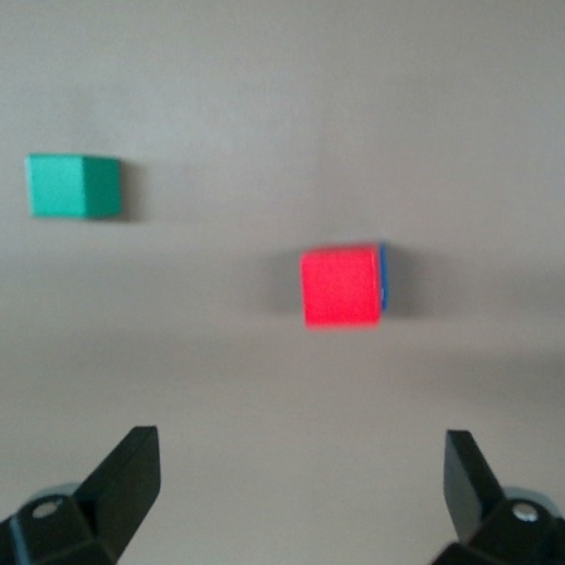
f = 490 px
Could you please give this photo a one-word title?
Blocks
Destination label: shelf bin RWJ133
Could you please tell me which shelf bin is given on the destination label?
Shelf bin RWJ133
how far from the red block at (341,287) are the gripper tips right now
Give it in mm.
160 millimetres.
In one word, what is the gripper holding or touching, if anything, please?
Nothing
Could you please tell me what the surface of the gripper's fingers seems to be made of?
Black plastic or metal
